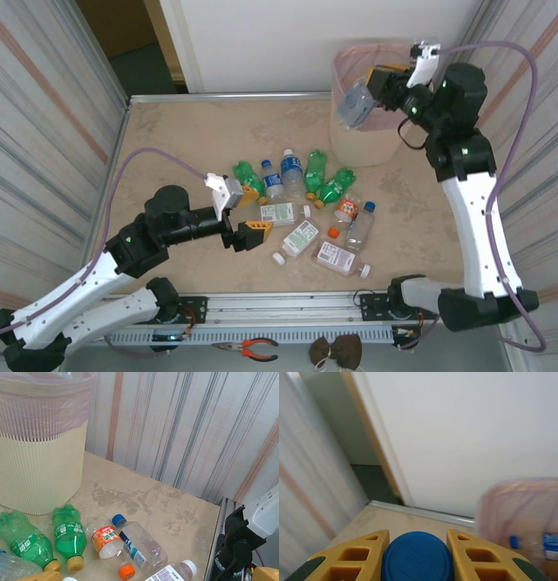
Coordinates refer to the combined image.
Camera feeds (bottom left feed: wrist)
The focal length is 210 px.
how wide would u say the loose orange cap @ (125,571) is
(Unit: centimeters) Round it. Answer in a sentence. To fit around the loose orange cap @ (125,571), the fingers should spread 3 cm.
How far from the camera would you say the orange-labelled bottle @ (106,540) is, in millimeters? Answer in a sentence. The z-distance from the camera to the orange-labelled bottle @ (106,540) is 430 mm.
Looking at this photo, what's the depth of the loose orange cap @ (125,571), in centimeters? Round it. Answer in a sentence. From where the picture was taken, the loose orange cap @ (125,571) is about 40 cm away.
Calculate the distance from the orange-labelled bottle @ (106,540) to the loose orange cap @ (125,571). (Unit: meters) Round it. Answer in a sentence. The orange-labelled bottle @ (106,540) and the loose orange cap @ (125,571) are 0.08 m apart.
